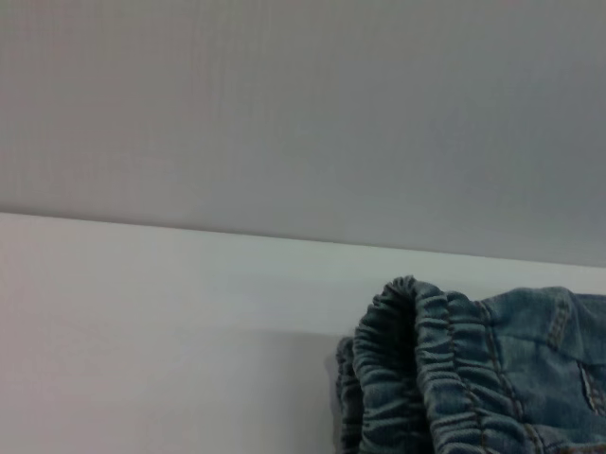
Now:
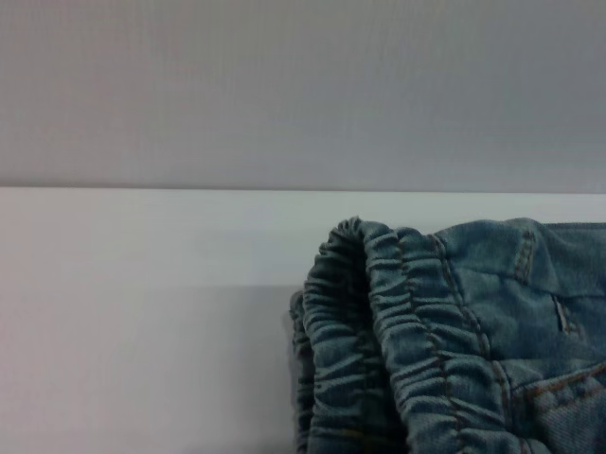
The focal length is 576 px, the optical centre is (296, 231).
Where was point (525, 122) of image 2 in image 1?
[559, 199]
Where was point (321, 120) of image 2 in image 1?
[372, 182]
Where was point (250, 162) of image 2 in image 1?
[303, 214]
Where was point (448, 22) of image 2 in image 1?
[496, 106]
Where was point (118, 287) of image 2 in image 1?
[180, 318]
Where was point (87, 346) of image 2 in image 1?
[152, 370]
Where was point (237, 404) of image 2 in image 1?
[285, 436]
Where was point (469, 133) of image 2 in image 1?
[506, 205]
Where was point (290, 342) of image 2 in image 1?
[333, 385]
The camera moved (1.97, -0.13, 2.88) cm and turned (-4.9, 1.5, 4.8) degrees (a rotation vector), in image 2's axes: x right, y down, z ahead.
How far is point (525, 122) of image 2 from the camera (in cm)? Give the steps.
Match in image 1: (559, 199)
Lens distortion: small
Without the rotation = (559, 199) rotated by (4.9, -1.5, -4.8) degrees = (538, 129)
Shift in x = 538 - 525 = 13 px
Pixels from centre = 538 - 296 = 242 px
Depth = (focal length * move right - pixels from centre * move ahead) / shift = (576 * 1.97 - 242 * 2.88) / 13 = (1134.72 - 696.96) / 13 = 437.76 / 13 = 33.7 cm
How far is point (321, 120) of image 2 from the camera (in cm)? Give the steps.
Match in image 1: (372, 182)
Lens distortion: small
Without the rotation = (372, 182) rotated by (4.9, -1.5, -4.8) degrees = (351, 127)
Shift in x = 351 - 321 = 30 px
Pixels from centre = 351 - 296 = 55 px
Depth = (focal length * move right - pixels from centre * move ahead) / shift = (576 * 1.97 - 55 * 2.88) / 30 = (1134.72 - 158.4) / 30 = 976.32 / 30 = 32.5 cm
